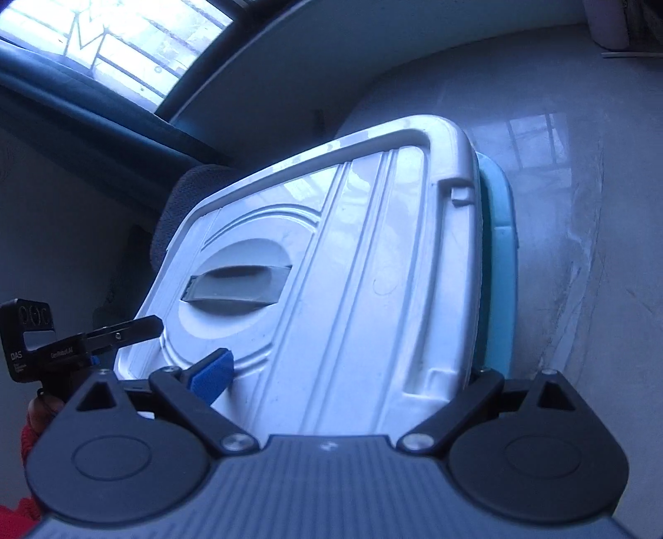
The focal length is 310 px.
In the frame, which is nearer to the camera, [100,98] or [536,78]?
[536,78]

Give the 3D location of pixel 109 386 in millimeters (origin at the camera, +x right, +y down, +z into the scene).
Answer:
(-61, 30, 66)

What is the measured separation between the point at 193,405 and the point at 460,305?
0.083m

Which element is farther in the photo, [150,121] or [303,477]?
[150,121]

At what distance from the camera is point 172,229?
757 mm

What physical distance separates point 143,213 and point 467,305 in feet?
4.127

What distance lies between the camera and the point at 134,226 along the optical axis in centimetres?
105.3

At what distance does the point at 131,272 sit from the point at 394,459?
1265mm

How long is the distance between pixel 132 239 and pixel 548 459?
1323 mm

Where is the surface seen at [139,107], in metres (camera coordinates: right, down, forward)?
(-0.595, -0.538, 0.717)

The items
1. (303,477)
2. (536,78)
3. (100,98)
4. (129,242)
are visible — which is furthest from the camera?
(129,242)

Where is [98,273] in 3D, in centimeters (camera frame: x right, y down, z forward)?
(-91.5, -2.7, 97.3)

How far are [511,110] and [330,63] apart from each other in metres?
0.440

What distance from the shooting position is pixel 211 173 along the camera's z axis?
824mm

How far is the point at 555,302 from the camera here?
22.1 cm

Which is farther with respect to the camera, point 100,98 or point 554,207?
point 100,98

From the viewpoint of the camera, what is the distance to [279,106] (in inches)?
28.96

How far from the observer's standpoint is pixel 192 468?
0.044m

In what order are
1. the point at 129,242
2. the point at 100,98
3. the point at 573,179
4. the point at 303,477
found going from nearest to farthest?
the point at 303,477 < the point at 573,179 < the point at 100,98 < the point at 129,242

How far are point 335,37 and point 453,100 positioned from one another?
319 millimetres

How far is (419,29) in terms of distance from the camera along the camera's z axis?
1.435 ft

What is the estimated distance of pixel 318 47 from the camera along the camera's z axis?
538mm

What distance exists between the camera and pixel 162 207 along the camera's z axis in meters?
0.960
